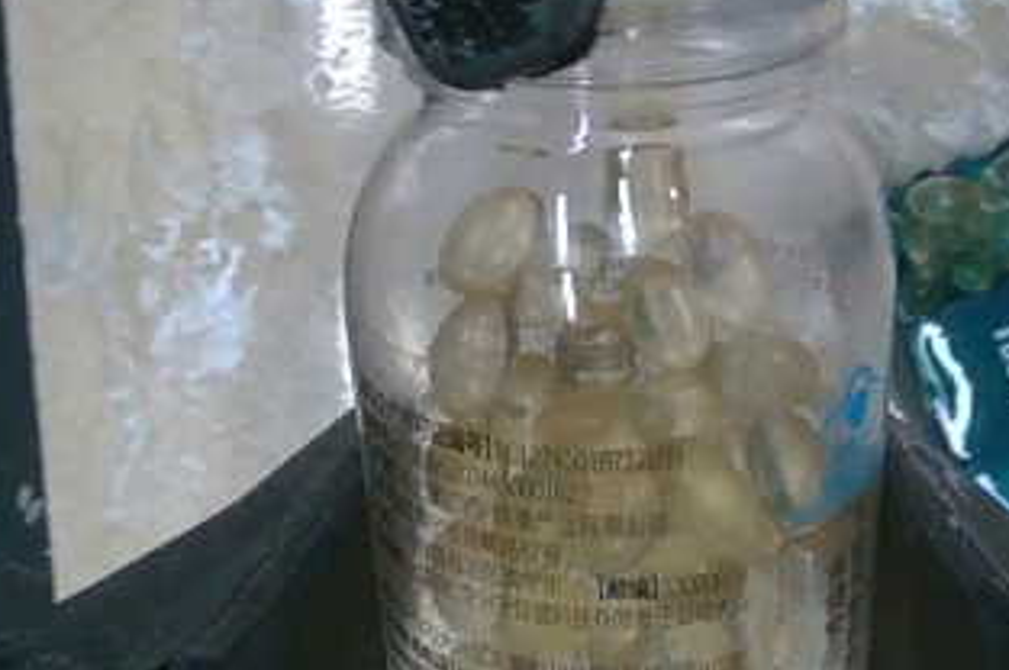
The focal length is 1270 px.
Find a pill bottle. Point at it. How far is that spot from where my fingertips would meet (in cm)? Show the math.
Where the fingertips would meet: at (632, 436), depth ≈ 14.9 cm
Pill bottle: at (623, 256), depth ≈ 9.9 cm
Forward = object depth - fingertip depth = 9.9 - 14.9 = -5.0 cm
Right of the fingertips ≈ 0.0 cm
Down from the fingertips ≈ -2.0 cm
Straight-line distance = sqrt(forward^2 + right^2 + down^2) = sqrt((-5.0)^2 + 0.0^2 + (-2.0)^2) = 5.4 cm
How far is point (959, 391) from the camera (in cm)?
24.8
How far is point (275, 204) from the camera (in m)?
0.280
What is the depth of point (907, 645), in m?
0.117
